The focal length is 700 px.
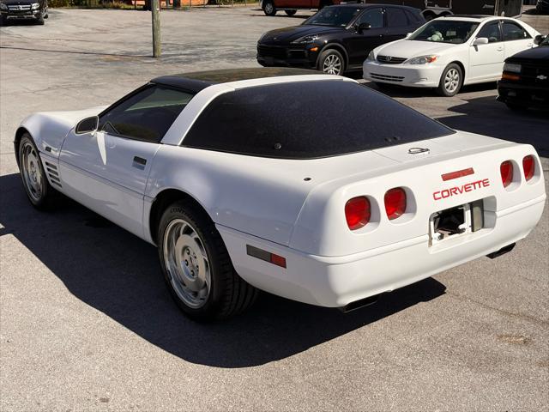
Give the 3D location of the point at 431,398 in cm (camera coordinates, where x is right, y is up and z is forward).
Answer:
(76, -93, 340)

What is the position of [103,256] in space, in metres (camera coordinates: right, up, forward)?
(-1.27, -0.37, 5.23)

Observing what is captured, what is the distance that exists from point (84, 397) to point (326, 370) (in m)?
1.22

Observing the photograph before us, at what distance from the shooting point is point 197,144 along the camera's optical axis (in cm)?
423

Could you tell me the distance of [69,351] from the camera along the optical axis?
385 cm

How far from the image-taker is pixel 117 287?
4684mm

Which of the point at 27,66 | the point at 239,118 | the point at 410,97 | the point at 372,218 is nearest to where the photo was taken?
the point at 372,218

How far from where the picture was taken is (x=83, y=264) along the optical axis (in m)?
5.07

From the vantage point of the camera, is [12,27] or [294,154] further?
[12,27]

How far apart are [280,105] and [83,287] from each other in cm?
180

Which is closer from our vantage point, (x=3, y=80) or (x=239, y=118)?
(x=239, y=118)

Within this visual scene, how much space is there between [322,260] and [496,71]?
1148 cm

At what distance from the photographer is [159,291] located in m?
4.64

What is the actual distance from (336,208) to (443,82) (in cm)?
1015

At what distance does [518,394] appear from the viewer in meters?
3.44

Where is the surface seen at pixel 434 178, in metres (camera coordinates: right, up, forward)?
(0.83, 0.14, 3.65)

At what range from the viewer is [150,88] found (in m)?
5.01

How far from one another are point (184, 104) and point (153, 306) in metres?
1.30

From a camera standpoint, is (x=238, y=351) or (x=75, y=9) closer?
(x=238, y=351)

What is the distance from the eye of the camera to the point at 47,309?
436 centimetres

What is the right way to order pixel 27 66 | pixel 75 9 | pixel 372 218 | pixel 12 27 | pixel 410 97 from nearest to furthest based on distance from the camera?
pixel 372 218 < pixel 410 97 < pixel 27 66 < pixel 12 27 < pixel 75 9

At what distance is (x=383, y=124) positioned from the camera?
4258 mm

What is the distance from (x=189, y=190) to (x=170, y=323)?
83 cm
